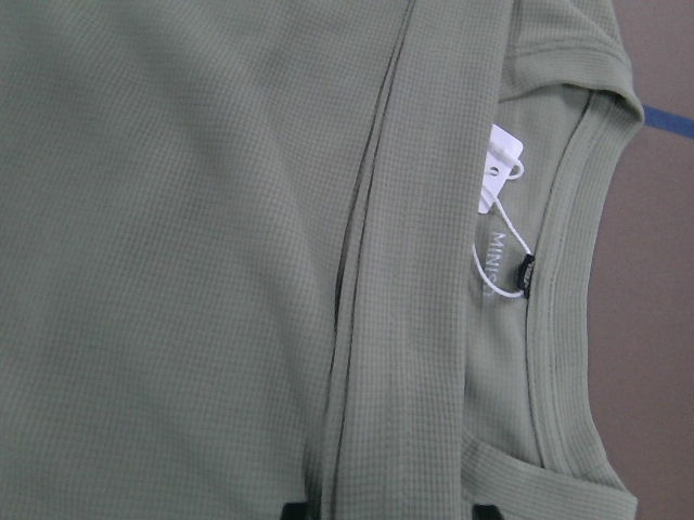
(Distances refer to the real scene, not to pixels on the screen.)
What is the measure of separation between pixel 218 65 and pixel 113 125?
0.045m

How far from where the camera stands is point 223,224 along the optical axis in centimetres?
18.2

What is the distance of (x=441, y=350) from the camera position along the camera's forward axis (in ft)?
0.605

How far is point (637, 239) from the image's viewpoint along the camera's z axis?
0.215 metres

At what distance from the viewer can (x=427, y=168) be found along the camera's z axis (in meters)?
0.200

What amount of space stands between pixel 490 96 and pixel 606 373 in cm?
12.2

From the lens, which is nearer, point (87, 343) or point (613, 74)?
point (87, 343)

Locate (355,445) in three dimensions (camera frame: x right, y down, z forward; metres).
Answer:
(0.002, 0.064, 0.170)

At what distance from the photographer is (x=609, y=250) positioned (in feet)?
0.696

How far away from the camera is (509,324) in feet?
0.636

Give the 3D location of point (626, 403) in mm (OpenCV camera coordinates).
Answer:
(110, 58, 198)

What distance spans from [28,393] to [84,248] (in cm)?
4.9

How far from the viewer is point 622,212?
0.714 ft

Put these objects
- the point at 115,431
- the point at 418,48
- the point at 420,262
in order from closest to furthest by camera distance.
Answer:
the point at 115,431 < the point at 420,262 < the point at 418,48

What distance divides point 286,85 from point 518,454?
16.6 cm

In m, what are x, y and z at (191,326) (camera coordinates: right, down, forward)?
(-0.054, 0.024, 0.173)

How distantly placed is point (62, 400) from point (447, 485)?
5.11 inches

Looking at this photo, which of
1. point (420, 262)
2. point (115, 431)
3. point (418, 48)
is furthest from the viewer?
point (418, 48)

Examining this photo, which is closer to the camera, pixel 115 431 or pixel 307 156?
pixel 115 431

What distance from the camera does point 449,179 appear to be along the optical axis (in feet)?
0.655

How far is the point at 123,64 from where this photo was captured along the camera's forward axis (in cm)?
18.9

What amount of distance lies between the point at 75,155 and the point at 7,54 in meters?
0.047

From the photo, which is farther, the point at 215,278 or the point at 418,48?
the point at 418,48
